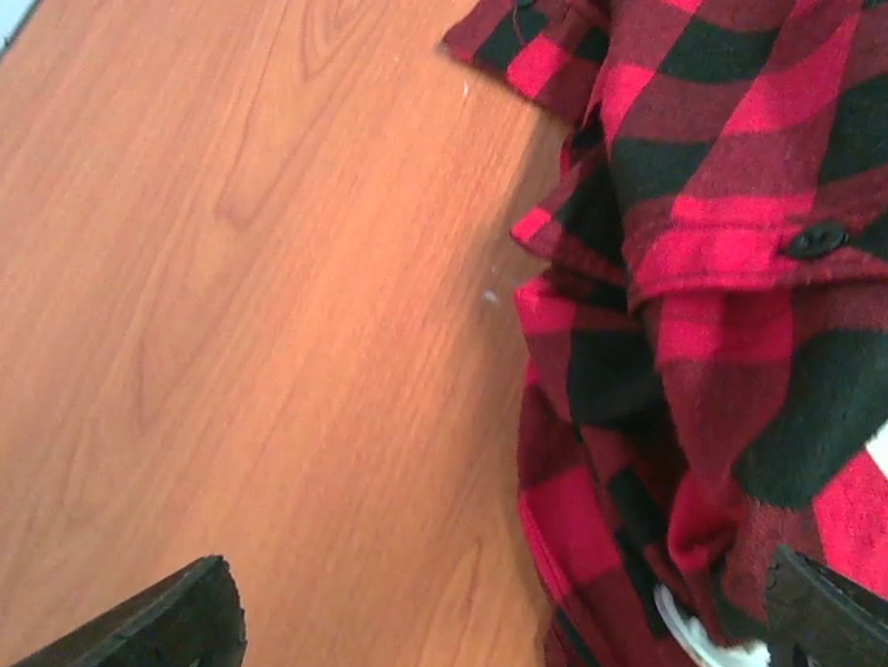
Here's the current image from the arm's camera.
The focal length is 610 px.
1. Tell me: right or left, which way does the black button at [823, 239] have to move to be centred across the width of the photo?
left
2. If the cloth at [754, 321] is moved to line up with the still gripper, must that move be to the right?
nope
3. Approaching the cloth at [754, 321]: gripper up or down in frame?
up
